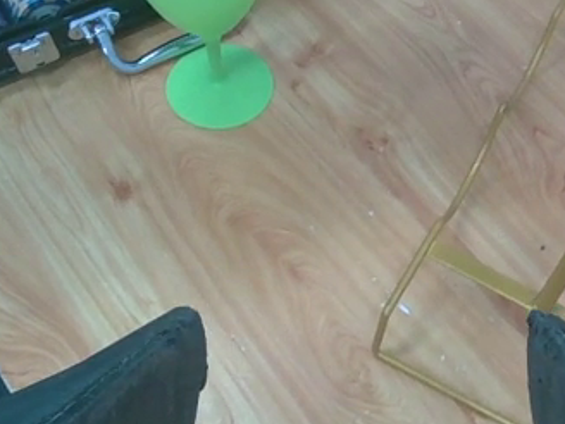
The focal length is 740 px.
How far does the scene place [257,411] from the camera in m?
0.424

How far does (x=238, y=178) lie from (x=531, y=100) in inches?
8.62

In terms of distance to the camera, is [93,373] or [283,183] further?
[283,183]

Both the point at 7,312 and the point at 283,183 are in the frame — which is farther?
the point at 283,183

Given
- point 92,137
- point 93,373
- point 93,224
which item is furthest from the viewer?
point 92,137

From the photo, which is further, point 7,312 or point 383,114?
point 383,114

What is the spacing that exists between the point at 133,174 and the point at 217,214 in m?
0.064

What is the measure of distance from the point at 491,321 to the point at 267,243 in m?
0.149

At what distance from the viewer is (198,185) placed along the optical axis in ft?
1.639

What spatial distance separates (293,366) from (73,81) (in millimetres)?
259

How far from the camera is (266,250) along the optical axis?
0.473m

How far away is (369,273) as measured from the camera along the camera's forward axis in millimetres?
462

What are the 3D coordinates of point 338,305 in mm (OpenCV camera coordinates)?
(36, 58, 453)

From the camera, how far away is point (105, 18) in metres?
0.530

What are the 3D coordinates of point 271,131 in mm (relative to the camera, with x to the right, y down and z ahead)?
(-6, -55, 518)

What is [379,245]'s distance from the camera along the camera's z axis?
18.55 inches

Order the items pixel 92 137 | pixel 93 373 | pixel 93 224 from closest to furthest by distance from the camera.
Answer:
pixel 93 373
pixel 93 224
pixel 92 137

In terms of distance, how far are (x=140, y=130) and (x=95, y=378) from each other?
427mm

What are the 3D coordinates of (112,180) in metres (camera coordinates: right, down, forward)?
(-0.108, -0.020, 0.504)

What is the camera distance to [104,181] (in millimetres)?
503

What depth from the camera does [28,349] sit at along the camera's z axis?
1.474 feet

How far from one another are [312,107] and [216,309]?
16.2cm

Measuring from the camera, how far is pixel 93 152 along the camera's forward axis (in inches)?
20.26
